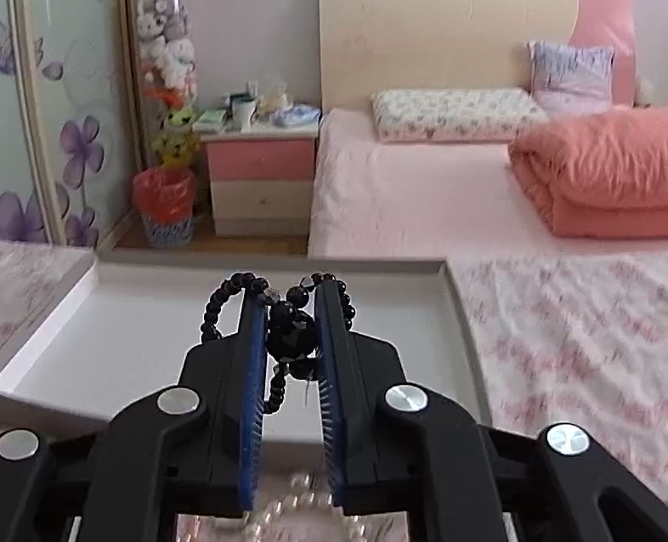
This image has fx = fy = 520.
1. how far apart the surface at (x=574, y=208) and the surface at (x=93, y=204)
Approximately 1.703 metres
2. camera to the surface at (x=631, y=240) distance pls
Approximately 1.142 metres
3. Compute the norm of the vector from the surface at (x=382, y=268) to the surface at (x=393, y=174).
Approximately 1.155 metres
